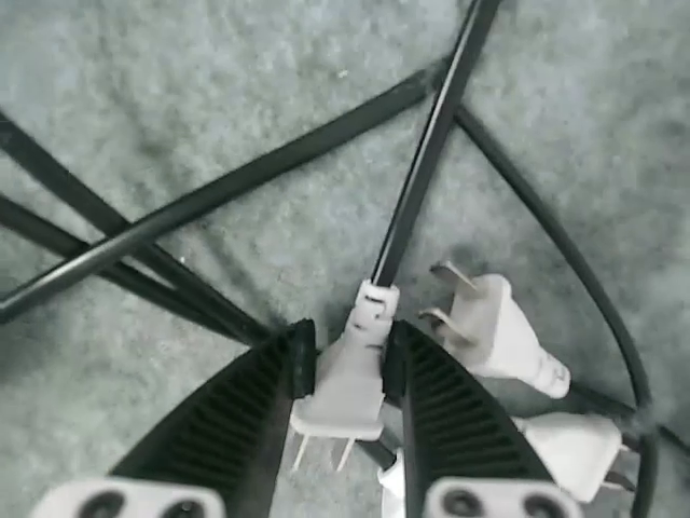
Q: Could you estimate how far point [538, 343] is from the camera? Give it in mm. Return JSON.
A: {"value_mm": 135}
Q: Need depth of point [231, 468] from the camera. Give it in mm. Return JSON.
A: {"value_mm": 84}
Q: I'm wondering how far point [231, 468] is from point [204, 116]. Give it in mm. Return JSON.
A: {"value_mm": 73}
